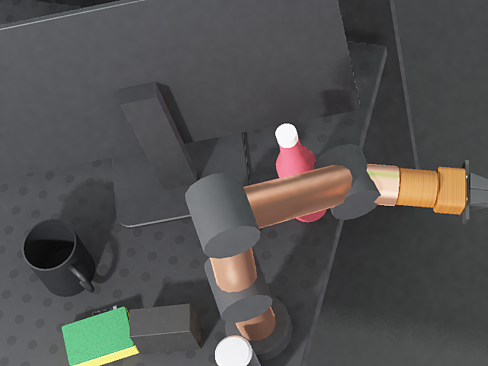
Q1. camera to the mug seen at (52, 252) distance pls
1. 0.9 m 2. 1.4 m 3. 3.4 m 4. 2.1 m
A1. 4

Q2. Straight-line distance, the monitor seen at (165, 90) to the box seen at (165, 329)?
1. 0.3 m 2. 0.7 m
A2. 1

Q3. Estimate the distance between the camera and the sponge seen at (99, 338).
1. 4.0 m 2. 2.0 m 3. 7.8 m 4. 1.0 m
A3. 2

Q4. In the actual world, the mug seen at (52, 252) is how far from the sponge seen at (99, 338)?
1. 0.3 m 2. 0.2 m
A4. 2

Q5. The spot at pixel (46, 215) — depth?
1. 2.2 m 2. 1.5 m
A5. 1

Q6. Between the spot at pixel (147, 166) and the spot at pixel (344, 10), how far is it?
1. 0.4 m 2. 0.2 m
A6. 1

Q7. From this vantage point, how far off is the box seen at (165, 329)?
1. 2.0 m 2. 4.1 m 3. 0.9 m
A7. 1

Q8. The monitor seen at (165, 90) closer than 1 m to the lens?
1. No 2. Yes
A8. 1

